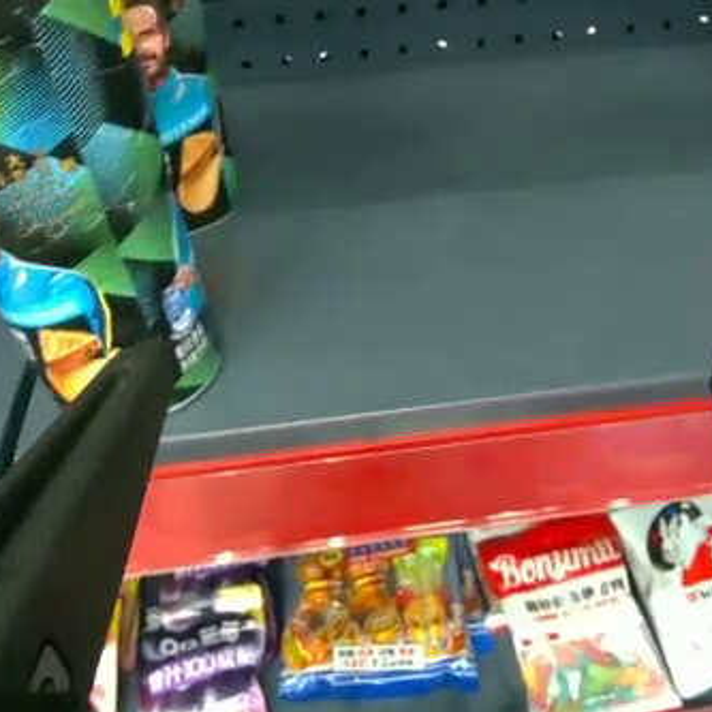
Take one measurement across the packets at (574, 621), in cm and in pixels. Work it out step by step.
True size ≈ 11.0 cm
Opposite edges: (514, 641), (638, 602)
Size in pixels = sqrt((638 - 514)^2 + (641 - 602)^2) = 130 px
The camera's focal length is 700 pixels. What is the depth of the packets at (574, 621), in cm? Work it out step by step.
Distance from the camera = focal length * true size / size in pixels = 700 * 11.0 / 130 = 59.2 cm
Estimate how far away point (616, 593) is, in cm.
58.8
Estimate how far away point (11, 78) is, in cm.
17.2
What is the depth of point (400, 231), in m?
0.328
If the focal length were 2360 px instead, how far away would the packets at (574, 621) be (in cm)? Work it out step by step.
Distance from the camera = focal length * true size / size in pixels = 2360 * 11.0 / 130 = 199.7 cm
